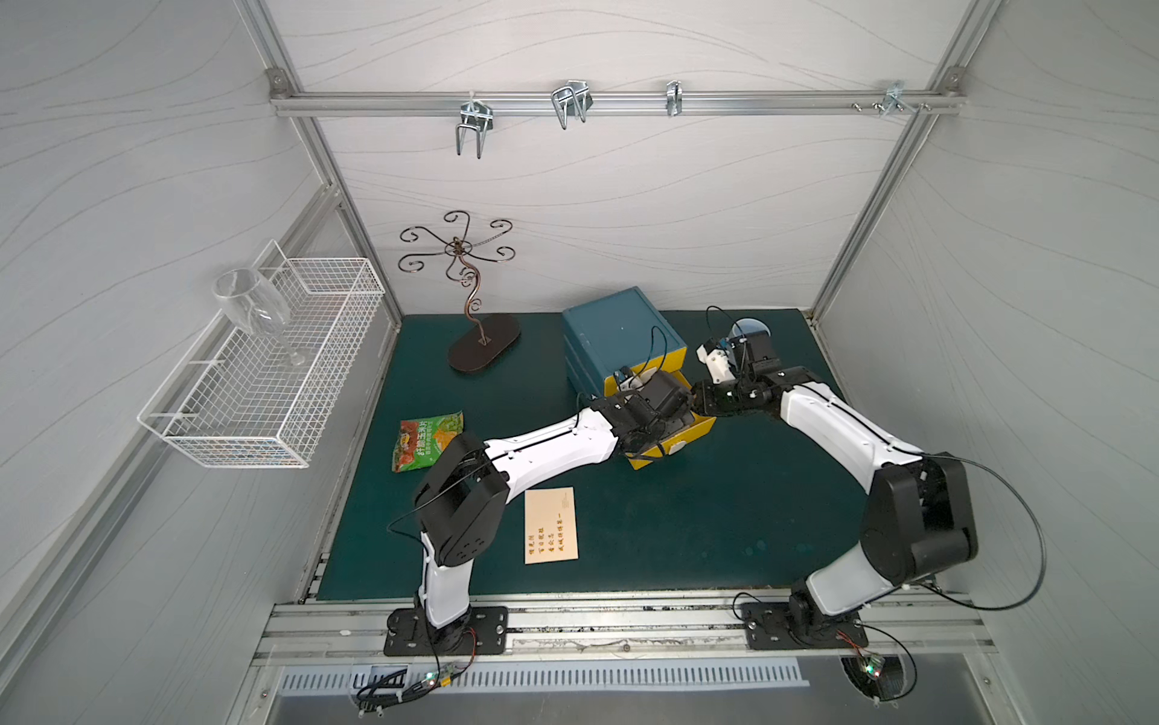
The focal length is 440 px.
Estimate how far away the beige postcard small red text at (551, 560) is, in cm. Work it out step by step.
Actual span ≈ 9.8 cm
Edge pixels: (525, 564), (577, 557)
Apparent span = √((577 − 525)² + (564 − 557)²) = 52 px
Depth = focal length × actual span / apparent span = 440 × 9.8 / 52 = 82.9 cm
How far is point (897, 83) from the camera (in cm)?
77.3
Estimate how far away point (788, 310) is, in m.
1.278
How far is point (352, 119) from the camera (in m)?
0.862
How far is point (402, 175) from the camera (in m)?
0.953
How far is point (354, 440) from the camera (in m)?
1.042
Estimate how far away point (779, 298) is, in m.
1.233
